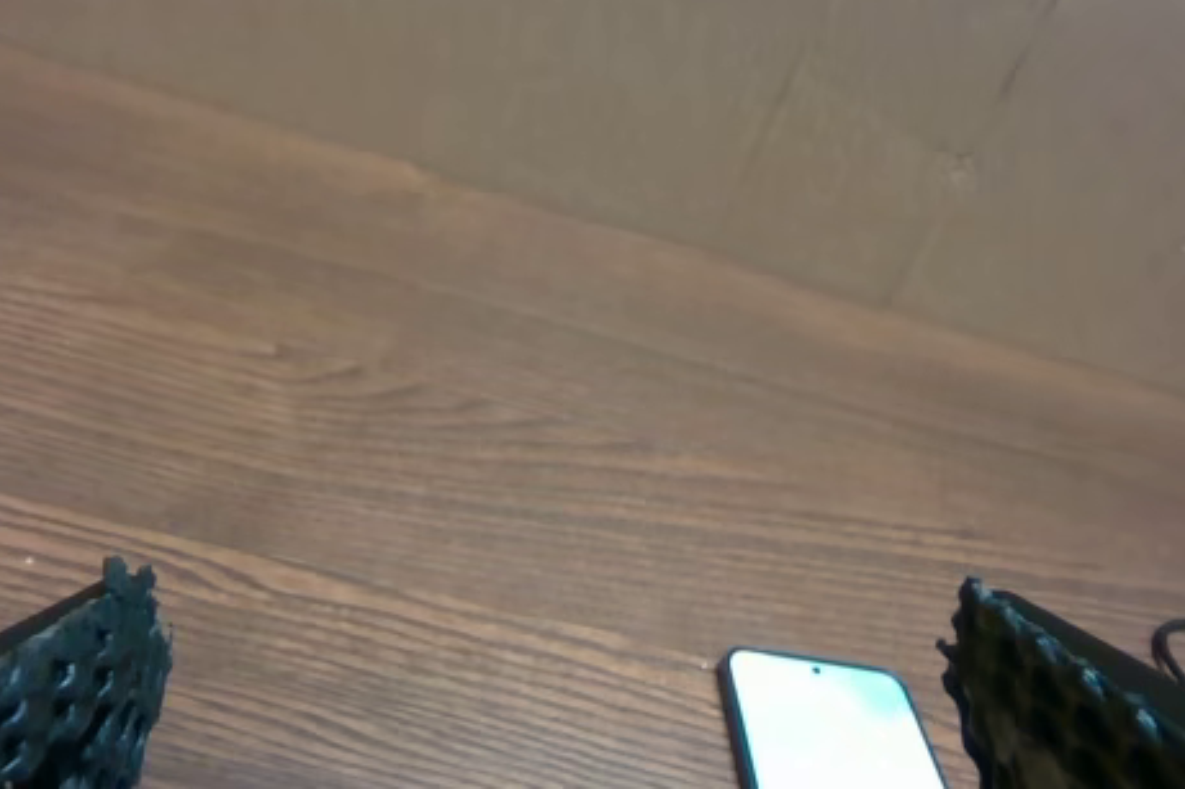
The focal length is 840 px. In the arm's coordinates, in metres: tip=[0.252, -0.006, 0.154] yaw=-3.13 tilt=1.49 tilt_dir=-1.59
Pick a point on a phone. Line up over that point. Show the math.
Phone: at (823, 713)
Where the gripper would land: below the picture
Error right in the picture ~ 0.149 m
Error up in the picture ~ 0.120 m
Picture right, in the arm's axes = (cos(yaw), sin(yaw)) = (cos(-3.13), sin(-3.13)) = (-1.000, -0.012)
Picture up, in the arm's axes = (-sin(yaw), cos(yaw)) = (0.012, -1.000)
Move = error right * picture right + error up * picture up = 0.149 * (-1.000, -0.012) + 0.120 * (0.012, -1.000) = (-0.148, -0.122) m
New position = tip + move = (0.252, -0.006) + (-0.148, -0.122) = (0.104, -0.128) m
Length of the move = sqrt((-0.148)**2 + (-0.122)**2) = 0.192 m
Lined up to begin with (within 0.02 m)? 0.192 >= 0.02, so no
